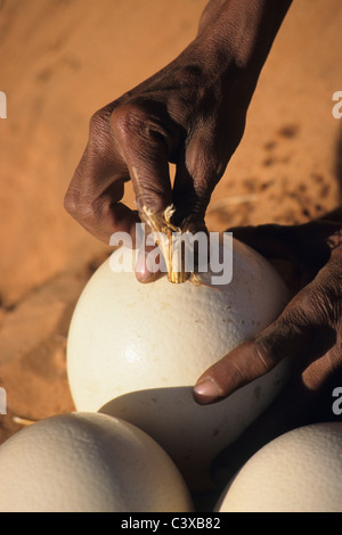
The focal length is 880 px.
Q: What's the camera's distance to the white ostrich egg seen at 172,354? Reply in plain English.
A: The distance between the lens and the white ostrich egg seen at 172,354 is 48.0 cm.
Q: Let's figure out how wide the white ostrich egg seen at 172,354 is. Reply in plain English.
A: To fit around the white ostrich egg seen at 172,354, the fingers should spread 13.0 cm.
